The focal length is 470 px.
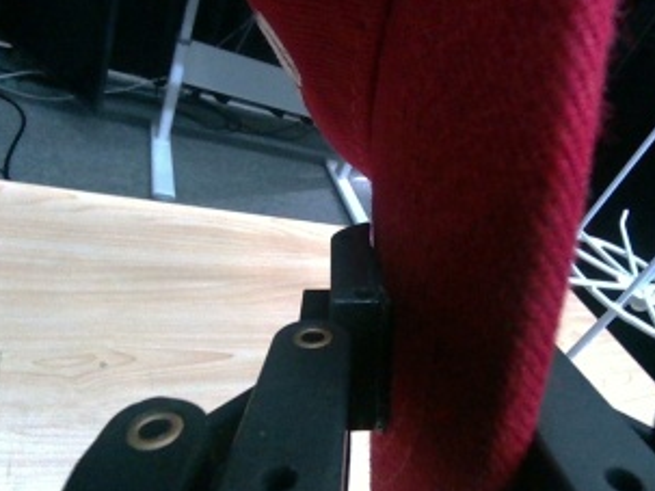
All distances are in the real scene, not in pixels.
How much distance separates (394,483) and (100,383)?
283mm

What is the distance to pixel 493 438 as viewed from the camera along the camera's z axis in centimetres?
6.1

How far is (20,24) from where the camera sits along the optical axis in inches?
63.95

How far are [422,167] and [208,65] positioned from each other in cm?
170.2

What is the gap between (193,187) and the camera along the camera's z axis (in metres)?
1.573

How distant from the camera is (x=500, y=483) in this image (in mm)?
61

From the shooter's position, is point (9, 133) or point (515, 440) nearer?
point (515, 440)

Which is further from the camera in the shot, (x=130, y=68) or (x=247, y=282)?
(x=130, y=68)

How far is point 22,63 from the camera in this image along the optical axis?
1779 millimetres

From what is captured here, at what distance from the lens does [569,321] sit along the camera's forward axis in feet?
2.111

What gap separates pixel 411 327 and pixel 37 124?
1.784 metres

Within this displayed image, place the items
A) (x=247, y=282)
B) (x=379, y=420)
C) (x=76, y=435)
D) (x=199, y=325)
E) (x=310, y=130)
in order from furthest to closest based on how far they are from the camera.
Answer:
(x=310, y=130)
(x=247, y=282)
(x=199, y=325)
(x=76, y=435)
(x=379, y=420)

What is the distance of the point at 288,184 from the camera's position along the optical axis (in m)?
1.829

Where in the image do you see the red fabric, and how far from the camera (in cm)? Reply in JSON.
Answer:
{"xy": [483, 206], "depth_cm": 5.8}

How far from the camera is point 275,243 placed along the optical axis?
508mm

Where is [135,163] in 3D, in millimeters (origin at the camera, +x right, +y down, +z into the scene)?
(-636, -272, 1573)

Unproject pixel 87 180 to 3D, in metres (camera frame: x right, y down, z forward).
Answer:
(-0.714, -0.193, 1.417)

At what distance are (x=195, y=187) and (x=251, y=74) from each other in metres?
0.447
